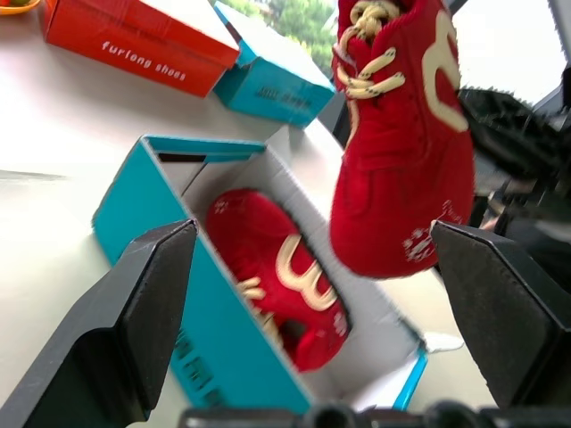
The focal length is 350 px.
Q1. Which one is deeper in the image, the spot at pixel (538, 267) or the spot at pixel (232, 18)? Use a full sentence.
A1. Of the two, the spot at pixel (232, 18) and the spot at pixel (538, 267), the farther is the spot at pixel (232, 18).

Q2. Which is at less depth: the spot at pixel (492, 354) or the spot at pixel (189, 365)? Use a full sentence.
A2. Of the spot at pixel (492, 354) and the spot at pixel (189, 365), nearest the camera position is the spot at pixel (492, 354).

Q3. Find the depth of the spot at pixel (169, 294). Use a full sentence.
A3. Measured from the camera, the spot at pixel (169, 294) is 8.0 centimeters away.

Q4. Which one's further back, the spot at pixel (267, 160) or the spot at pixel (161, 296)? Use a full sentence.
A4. Comparing how far the spot at pixel (267, 160) and the spot at pixel (161, 296) are from the camera, the farther is the spot at pixel (267, 160).

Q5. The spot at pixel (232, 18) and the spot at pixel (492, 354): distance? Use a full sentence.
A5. A string stretched from the spot at pixel (232, 18) to the spot at pixel (492, 354) would measure 54.9 centimeters.

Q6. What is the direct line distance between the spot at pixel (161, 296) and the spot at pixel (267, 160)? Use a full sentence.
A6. The distance from the spot at pixel (161, 296) to the spot at pixel (267, 160) is 24.7 centimeters.

